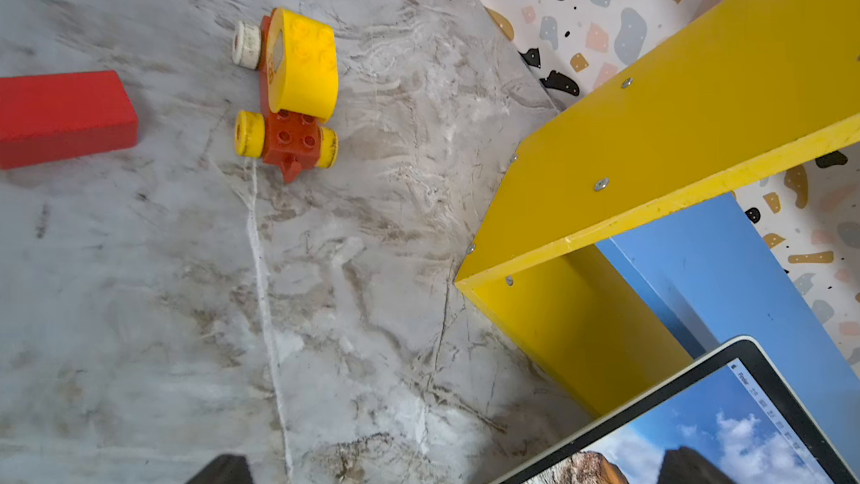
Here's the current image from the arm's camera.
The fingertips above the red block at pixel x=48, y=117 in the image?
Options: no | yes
no
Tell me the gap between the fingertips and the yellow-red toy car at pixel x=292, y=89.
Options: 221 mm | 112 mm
221 mm
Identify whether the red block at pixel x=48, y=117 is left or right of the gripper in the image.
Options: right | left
left
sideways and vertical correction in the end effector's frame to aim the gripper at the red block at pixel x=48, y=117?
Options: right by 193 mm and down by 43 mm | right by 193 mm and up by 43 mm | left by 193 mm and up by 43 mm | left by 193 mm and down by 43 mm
left by 193 mm and up by 43 mm
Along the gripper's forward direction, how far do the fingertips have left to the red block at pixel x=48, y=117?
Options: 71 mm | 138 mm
138 mm
